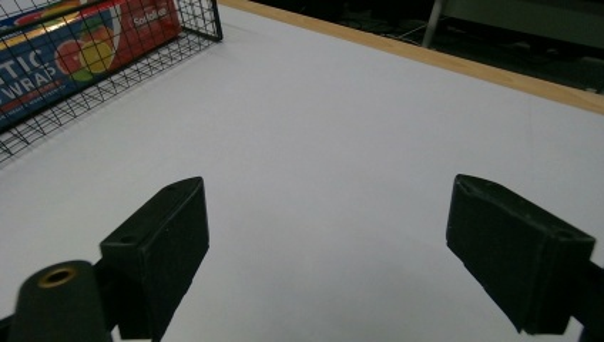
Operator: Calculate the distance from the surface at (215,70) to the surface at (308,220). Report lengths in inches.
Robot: Just about 8.3 in.
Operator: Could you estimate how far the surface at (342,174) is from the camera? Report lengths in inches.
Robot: Roughly 9.2 in from the viewpoint.
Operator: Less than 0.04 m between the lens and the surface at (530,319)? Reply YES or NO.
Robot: NO
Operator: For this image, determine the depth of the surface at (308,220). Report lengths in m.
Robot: The camera is 0.207 m from the surface at (308,220).
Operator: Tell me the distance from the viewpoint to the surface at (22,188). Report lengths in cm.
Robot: Depth: 21.9 cm.
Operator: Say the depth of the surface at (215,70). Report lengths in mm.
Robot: About 330 mm from the camera.
